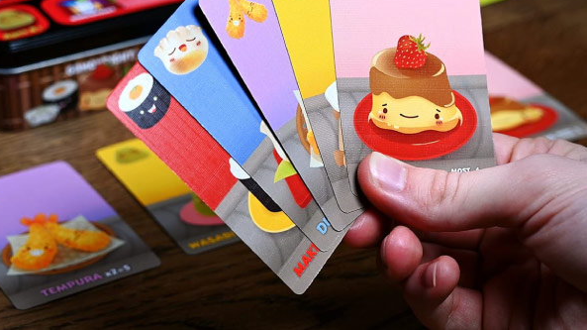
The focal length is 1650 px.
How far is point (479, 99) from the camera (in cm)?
55.6
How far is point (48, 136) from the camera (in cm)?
65.5
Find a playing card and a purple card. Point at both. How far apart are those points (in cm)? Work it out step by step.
Playing card: at (228, 106), depth ≈ 54.8 cm
Purple card: at (45, 233), depth ≈ 59.6 cm
Gap in the image plane ≈ 8.0 cm
Depth gap = 59.6 - 54.8 = 4.8 cm
Distance = sqrt(gap in the image plane^2 + depth gap^2) = sqrt(8.0^2 + 4.8^2) = 9.3 cm
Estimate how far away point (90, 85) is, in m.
0.657
